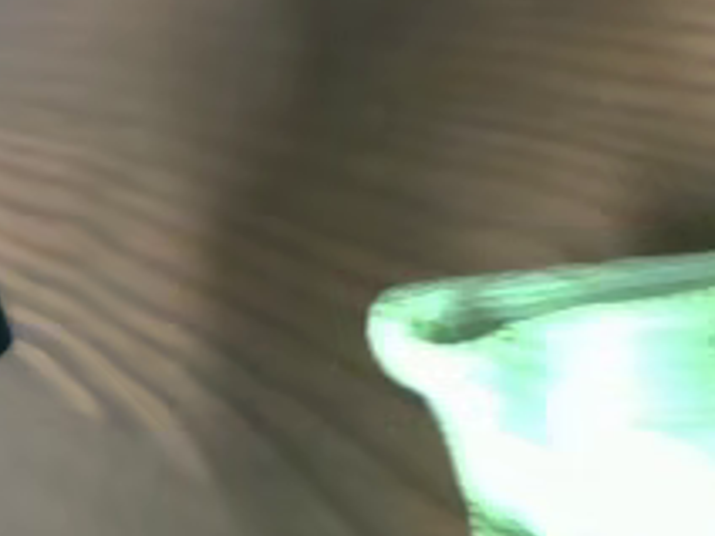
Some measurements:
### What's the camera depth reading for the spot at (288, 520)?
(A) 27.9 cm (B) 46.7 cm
A

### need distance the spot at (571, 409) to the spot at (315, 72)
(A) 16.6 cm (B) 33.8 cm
A

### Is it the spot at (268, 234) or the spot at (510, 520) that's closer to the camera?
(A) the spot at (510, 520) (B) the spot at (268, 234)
A

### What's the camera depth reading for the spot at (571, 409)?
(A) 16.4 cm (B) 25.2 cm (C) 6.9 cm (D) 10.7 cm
A

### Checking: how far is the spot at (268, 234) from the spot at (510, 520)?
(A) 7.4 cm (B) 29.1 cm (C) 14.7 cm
C

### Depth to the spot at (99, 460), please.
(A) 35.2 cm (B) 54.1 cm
A

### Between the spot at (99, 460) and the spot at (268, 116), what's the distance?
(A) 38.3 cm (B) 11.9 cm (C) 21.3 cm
B

